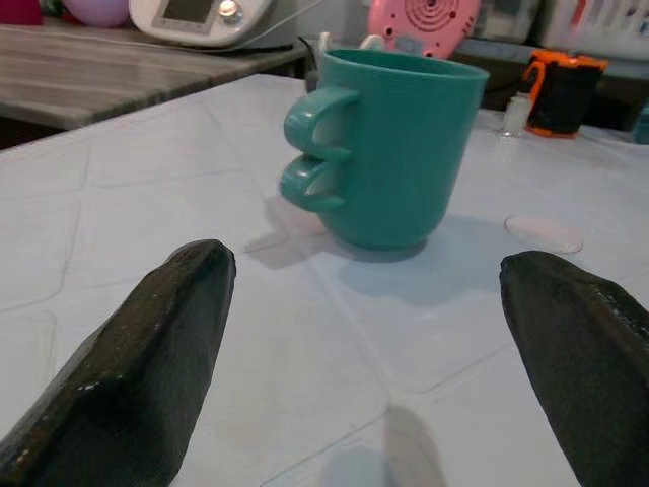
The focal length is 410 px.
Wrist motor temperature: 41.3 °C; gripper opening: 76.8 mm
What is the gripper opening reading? The gripper opening reads 76.8 mm.
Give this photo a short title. Teal mug before a gripper
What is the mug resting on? The mug is resting on a white surface with faint lines.
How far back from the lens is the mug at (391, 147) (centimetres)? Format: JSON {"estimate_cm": 17.9}
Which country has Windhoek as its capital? Namibia
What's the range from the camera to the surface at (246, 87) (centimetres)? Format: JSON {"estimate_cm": 54.9}
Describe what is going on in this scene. Two dark gripper fingers reach in over a white surface marked with faint lines, and a teal mug with a double-loop handle stands ahead of them. Behind it are several household items, including a pink device with round holes and a black and orange object. A grey wood-look surface is off to the left.
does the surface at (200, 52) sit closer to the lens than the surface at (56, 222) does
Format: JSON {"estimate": false}
